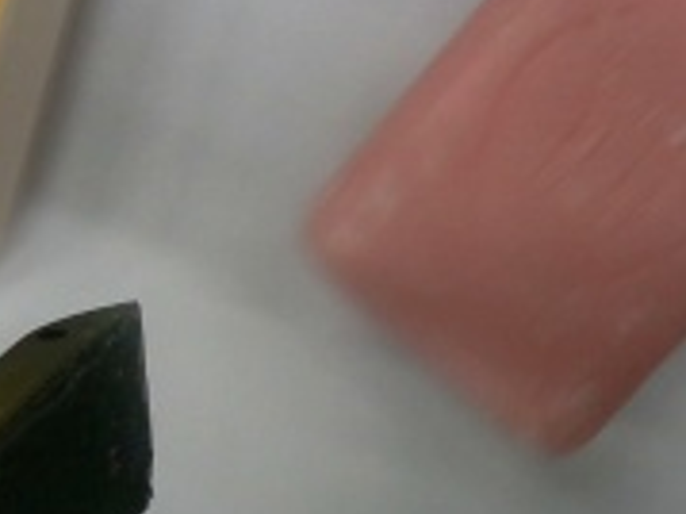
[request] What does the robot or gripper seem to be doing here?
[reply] Possibly approaching an object to grasp
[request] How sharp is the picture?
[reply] Blurry and low in detail
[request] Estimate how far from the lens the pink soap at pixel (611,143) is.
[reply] 0.108 meters.
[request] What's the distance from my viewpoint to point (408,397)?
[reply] 0.145 meters.
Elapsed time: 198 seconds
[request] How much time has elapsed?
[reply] 198 seconds have elapsed.
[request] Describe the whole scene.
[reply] A pink, block-shaped object with rounded corners lies on a plain pale grey surface at the right. A dark, pointed gripper tip comes in from the lower left. Part of a tan-edged object shows in the upper left corner.
